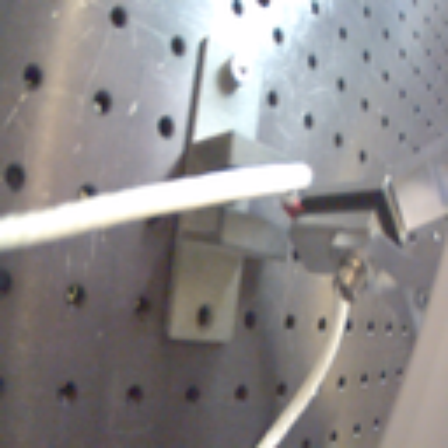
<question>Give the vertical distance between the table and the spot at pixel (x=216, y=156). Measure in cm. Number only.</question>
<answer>1.9</answer>
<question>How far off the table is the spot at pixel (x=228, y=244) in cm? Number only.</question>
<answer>2.7</answer>
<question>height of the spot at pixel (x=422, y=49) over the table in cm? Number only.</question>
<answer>0.0</answer>
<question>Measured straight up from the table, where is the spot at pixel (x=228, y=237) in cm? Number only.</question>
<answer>2.8</answer>
